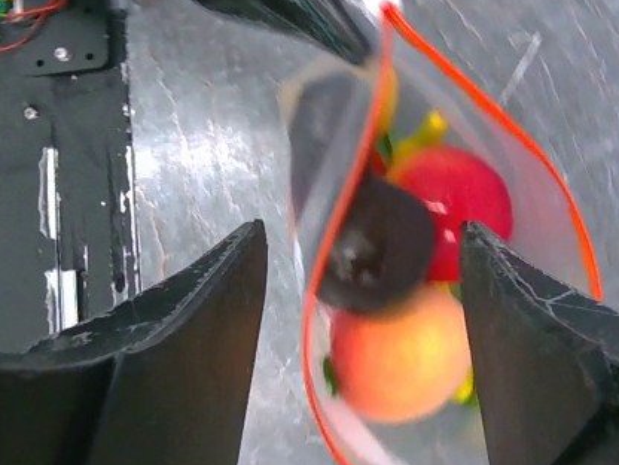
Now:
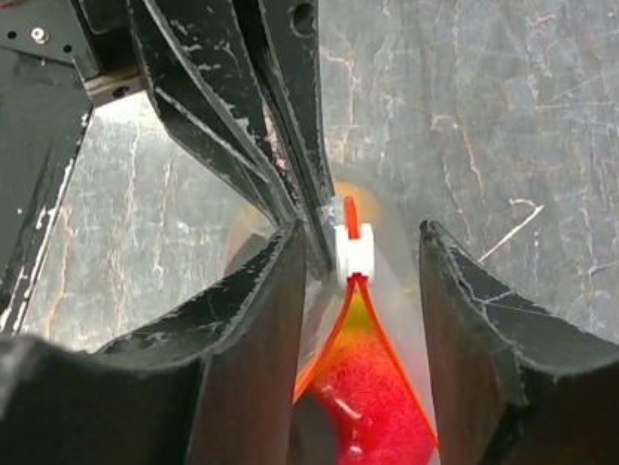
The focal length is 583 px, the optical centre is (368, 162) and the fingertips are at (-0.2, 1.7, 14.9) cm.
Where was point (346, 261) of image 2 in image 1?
out of view
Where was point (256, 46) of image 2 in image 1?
out of view
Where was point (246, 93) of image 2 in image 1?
out of view
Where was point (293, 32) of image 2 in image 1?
out of view
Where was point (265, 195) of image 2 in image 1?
[297, 19]
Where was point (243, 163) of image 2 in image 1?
out of view
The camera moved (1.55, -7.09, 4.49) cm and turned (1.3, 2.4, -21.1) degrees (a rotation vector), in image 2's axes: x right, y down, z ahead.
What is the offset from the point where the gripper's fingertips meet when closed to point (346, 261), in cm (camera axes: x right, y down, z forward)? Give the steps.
In image 1: out of view, so can't triangulate
Estimated depth ≈ 14.2 cm
Right of the camera = (x − centre x) × depth ÷ focal length = (346 − 368) × 14.2 ÷ 583 = -0.5 cm
Down from the camera = (y − centre y) × depth ÷ focal length = (261 − 162) × 14.2 ÷ 583 = 2.4 cm
From the fingertips = (right, down, depth) − fingertips = (-0.5, 2.4, 14.2) − (-0.2, 1.7, 14.9) = (-0.3, 0.7, -0.7) cm
Is that point where the fingertips would close? yes
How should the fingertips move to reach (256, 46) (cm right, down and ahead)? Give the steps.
In image 1: out of view, so can't triangulate
Estimated depth ≈ 15.8 cm
Right of the camera = (x − centre x) × depth ÷ focal length = (256 − 368) × 15.8 ÷ 583 = -3.0 cm
Down from the camera = (y − centre y) × depth ÷ focal length = (46 − 162) × 15.8 ÷ 583 = -3.1 cm
From the fingertips = (right, down, depth) − fingertips = (-3.0, -3.1, 15.8) − (-0.2, 1.7, 14.9) = (-2.8, -4.8, 0.9) cm
Is that point where the fingertips would close? no
